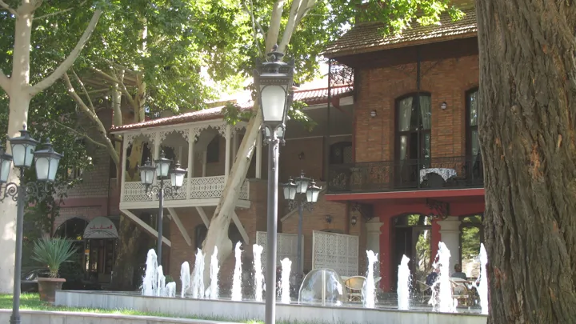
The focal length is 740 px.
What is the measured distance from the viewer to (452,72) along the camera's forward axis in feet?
70.1

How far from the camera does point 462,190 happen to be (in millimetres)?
19328

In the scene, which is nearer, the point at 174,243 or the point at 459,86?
the point at 459,86

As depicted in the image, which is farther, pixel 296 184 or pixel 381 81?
pixel 381 81

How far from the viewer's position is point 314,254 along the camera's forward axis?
2111 cm

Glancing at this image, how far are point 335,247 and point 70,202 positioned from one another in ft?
54.2

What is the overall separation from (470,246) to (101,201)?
711 inches

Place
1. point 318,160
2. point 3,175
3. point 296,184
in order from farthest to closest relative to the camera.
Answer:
point 318,160 > point 296,184 > point 3,175

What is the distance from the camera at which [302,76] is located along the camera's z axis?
25312 mm

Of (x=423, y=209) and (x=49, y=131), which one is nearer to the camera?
(x=423, y=209)

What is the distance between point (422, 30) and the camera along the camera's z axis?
2116 centimetres

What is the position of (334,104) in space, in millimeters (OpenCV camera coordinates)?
(1464, -1834, 23562)

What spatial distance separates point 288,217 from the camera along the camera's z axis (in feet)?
82.1

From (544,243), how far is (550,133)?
584 mm

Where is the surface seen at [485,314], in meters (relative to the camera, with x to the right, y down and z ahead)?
(3.10, 2.39, 11.64)

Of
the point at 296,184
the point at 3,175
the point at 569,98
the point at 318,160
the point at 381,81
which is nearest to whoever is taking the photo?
the point at 569,98

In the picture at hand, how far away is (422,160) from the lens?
67.4 feet

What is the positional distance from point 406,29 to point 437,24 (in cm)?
126

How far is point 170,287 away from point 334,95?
8.02 metres

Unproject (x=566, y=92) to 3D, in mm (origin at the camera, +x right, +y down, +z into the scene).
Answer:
(1474, -368, 3914)

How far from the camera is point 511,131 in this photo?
4.07 m

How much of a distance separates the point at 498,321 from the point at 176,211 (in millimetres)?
23609

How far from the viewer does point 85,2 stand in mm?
21609
